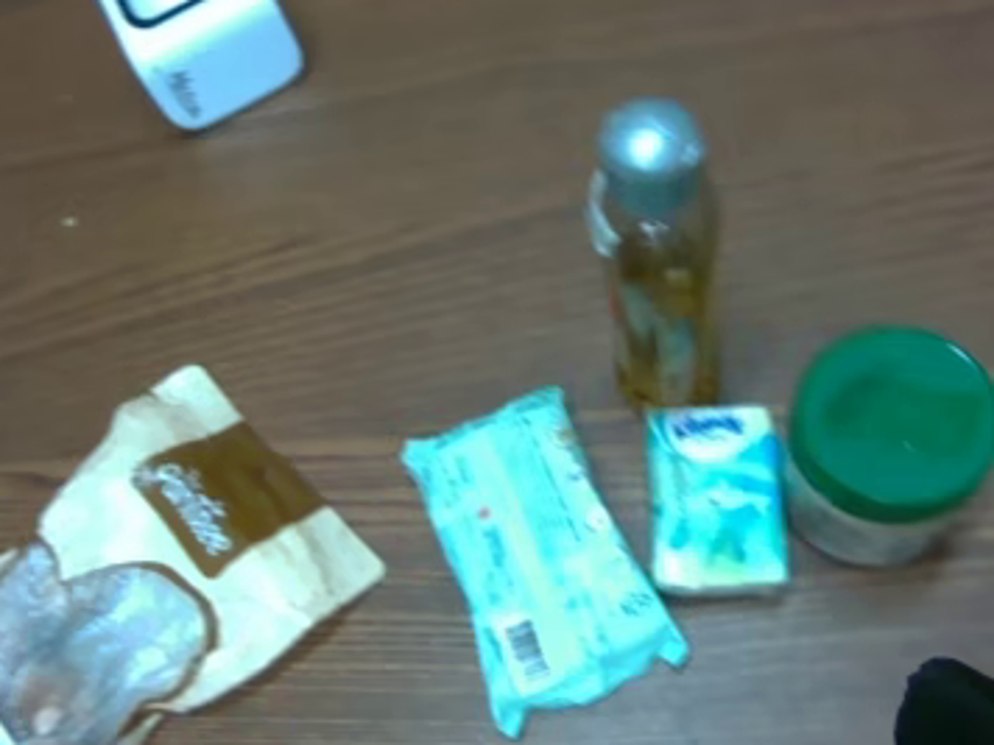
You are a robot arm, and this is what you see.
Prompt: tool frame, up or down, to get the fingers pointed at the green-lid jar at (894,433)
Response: down

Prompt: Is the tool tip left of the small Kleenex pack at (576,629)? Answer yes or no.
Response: yes

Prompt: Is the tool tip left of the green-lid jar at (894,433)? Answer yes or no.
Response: yes

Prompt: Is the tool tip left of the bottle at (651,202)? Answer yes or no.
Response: yes

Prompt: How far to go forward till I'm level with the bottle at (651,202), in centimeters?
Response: 20.6 centimeters

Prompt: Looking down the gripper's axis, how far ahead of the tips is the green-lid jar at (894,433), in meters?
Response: 0.191 meters

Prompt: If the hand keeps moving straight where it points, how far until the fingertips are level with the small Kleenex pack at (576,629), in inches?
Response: 8.2 inches

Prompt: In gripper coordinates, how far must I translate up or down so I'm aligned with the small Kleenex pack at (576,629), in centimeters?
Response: 16.7 centimeters down

